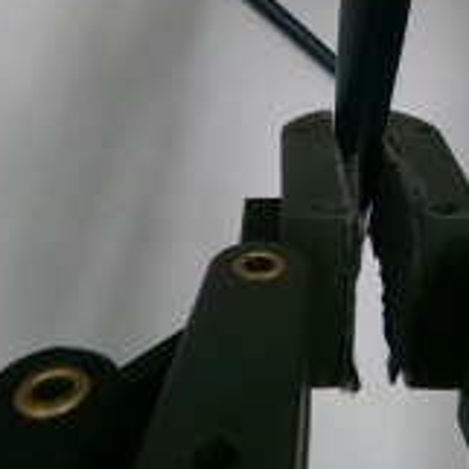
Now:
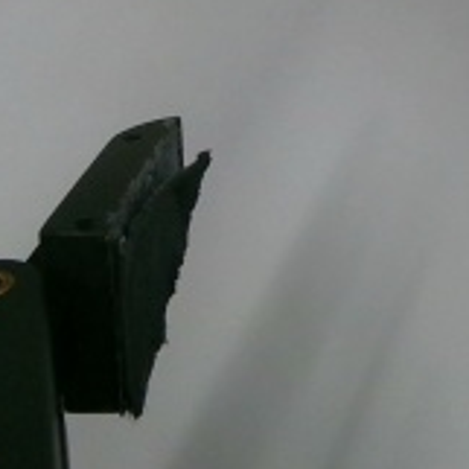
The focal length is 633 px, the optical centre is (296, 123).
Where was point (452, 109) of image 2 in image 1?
hidden
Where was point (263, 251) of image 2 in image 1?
out of view
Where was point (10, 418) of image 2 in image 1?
on the gripper
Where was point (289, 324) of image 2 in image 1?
out of view
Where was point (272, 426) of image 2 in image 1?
out of view
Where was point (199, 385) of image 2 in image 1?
out of view
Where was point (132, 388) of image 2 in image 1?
on the gripper
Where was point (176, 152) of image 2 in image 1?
on the gripper
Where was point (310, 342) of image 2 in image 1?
out of view
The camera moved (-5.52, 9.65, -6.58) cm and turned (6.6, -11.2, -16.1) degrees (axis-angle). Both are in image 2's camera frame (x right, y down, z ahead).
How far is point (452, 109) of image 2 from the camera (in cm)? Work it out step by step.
Match in image 1: hidden, so can't triangulate
Depth by eye ~ 23.5 cm
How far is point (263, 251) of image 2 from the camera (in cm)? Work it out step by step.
Match in image 1: out of view, so can't triangulate
Depth by eye ~ 20.3 cm
